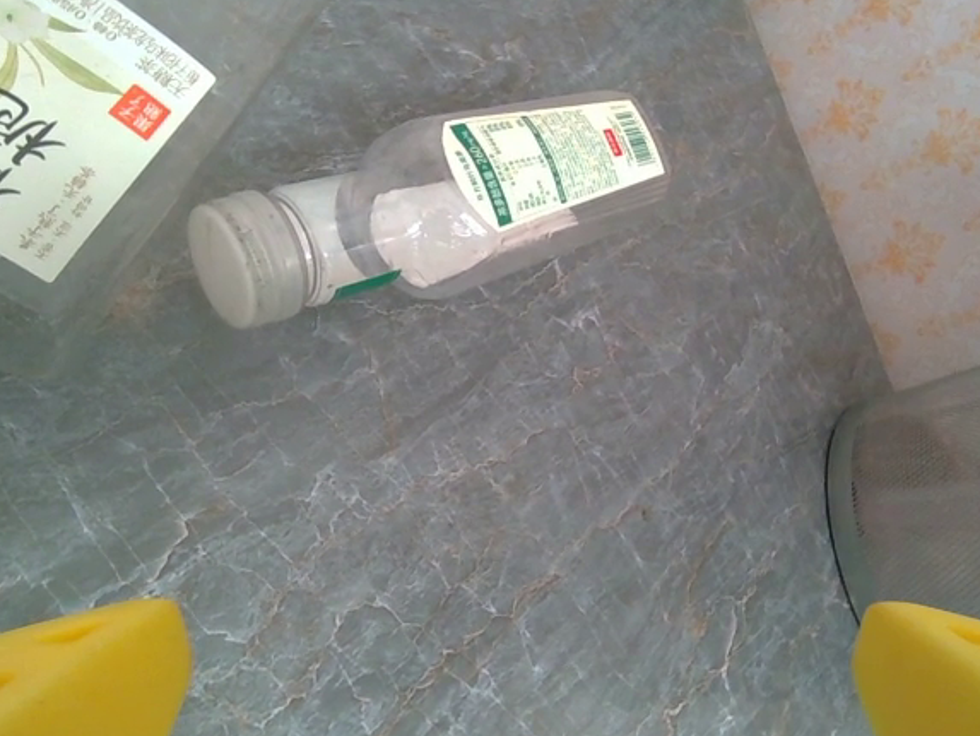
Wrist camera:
**Question:** wrist camera: gripper needs up or down to point at the grey-white cap seen at <252, 262>?
**Answer:** up

**Question:** Still short of the grey-white cap seen at <252, 262> after the jaws advance 18 centimeters straight ahead? Reply YES or NO.
**Answer:** NO

**Question:** Compute the depth of the larger white-labelled bottle seen at <76, 125> in camera coordinates. No need to be exact.
**Answer:** 17 centimeters

